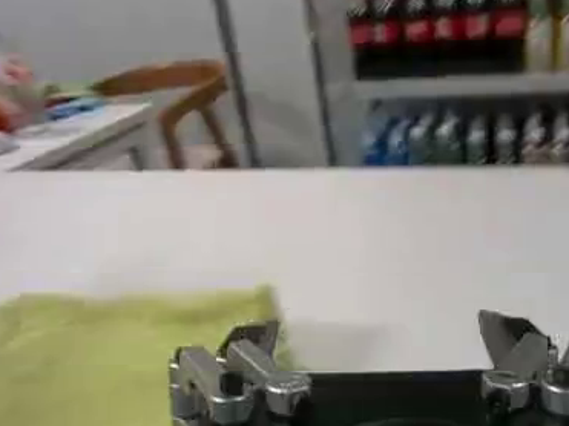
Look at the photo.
Query: Which is more close to camera, the point at column 129, row 63 or the point at column 428, row 71?
Result: point at column 428, row 71
Query: Looking at this photo, what's the depth of the point at column 465, row 39 (m)? Just the number.
Result: 1.17
Query: Which is nearer to us in this shot, the point at column 174, row 23 or the point at column 362, row 6?
Result: point at column 362, row 6
Query: What is the direct line distance between the point at column 312, row 121 and the point at column 362, row 6 (m)? Just the number.
Result: 0.83
Query: Straight-line distance, the point at column 428, row 71 to the point at column 465, row 39 (m)? Just the number.
Result: 0.12
Query: Is distance camera to the point at column 312, row 121 smaller than 0.9 m? Reply YES or NO.
Result: NO
